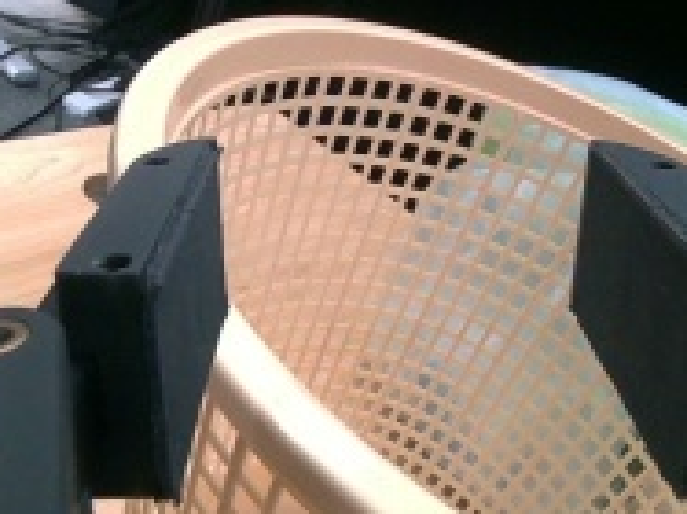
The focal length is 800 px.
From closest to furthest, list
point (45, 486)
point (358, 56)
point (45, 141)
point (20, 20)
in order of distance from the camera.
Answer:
point (45, 486) < point (358, 56) < point (45, 141) < point (20, 20)

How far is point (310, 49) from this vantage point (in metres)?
0.289

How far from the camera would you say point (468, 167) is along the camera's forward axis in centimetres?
33.9

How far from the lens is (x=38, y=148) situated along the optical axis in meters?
0.621

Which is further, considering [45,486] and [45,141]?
[45,141]

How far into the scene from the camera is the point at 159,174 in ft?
0.336

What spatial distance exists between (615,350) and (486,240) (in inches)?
9.55

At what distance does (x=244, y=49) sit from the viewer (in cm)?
26.2

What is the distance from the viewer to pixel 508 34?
142.8cm

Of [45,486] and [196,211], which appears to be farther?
[196,211]

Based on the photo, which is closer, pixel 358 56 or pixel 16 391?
pixel 16 391

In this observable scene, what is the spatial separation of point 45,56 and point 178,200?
2.101 meters

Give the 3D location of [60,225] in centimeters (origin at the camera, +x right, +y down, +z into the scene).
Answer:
(-19.6, -2.2, 55.6)

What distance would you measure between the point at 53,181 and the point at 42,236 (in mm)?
70

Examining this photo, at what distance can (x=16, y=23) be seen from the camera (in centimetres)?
206.3

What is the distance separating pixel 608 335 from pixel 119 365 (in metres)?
0.062

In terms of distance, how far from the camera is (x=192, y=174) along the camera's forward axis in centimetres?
10.3

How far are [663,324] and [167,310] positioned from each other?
0.177 ft

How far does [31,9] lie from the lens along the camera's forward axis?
2.160 m

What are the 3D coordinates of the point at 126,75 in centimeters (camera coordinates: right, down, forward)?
(-55.0, -46.4, 202.0)

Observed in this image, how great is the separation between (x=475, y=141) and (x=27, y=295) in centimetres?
30.3

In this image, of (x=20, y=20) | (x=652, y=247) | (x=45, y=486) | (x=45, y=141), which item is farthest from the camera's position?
(x=20, y=20)

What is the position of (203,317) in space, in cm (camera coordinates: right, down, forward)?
(-1.7, 0.8, 10.1)
